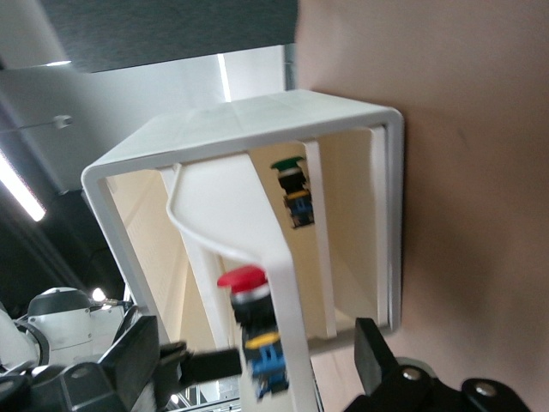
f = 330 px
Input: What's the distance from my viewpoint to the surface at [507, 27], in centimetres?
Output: 18.7 cm
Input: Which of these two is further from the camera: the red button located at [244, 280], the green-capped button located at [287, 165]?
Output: the green-capped button
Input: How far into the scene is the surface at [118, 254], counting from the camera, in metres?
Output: 0.312 m
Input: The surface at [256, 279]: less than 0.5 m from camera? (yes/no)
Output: yes
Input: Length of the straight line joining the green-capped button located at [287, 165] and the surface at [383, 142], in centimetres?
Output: 10.2 cm
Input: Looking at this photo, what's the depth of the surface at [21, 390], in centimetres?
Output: 9.8 cm
